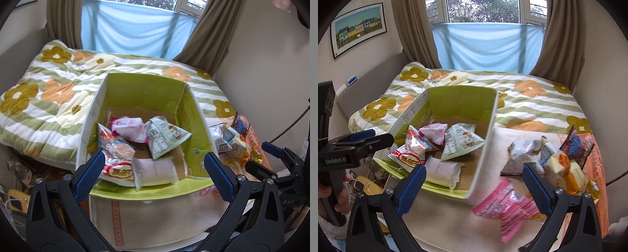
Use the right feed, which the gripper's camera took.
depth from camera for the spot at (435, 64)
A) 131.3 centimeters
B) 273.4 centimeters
A

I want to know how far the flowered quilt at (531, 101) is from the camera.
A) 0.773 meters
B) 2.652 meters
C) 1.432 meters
A

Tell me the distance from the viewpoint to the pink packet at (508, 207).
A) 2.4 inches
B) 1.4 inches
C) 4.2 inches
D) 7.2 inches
D

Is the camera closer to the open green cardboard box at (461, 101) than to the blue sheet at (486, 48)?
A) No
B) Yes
B

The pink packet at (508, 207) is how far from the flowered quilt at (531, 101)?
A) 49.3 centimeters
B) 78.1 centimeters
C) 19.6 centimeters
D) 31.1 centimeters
B

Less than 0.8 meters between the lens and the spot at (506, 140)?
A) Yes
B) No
A

